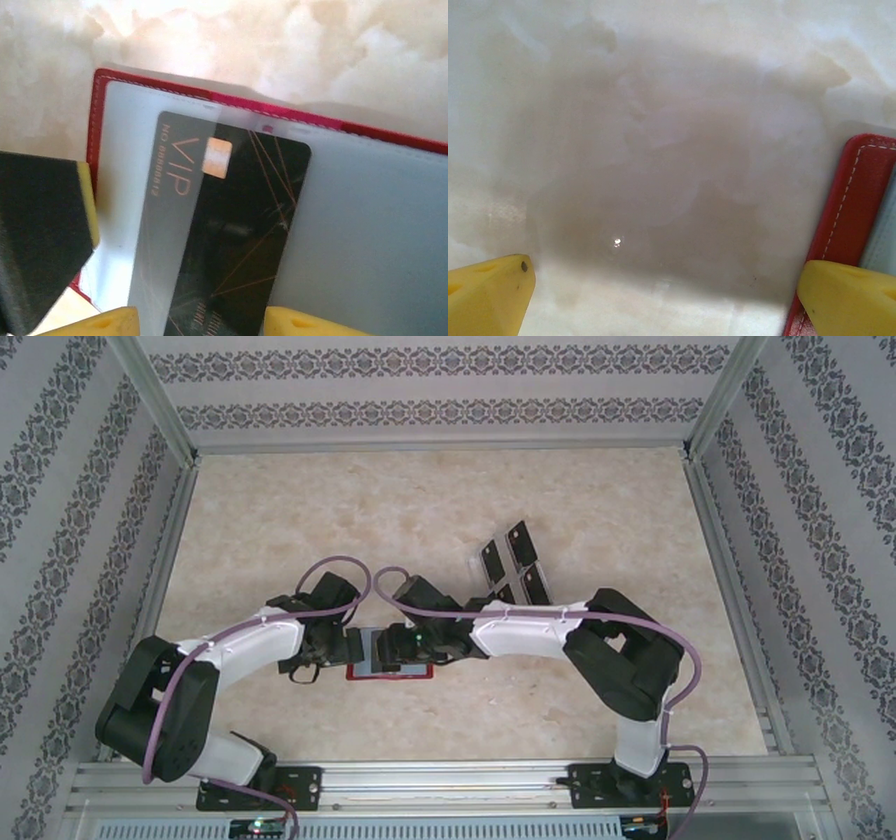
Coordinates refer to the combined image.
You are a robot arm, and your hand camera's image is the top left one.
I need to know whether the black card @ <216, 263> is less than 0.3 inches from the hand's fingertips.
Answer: Nope.
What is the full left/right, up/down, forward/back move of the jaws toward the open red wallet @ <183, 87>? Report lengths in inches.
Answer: left by 0.2 / up by 2.3 / forward by 2.1
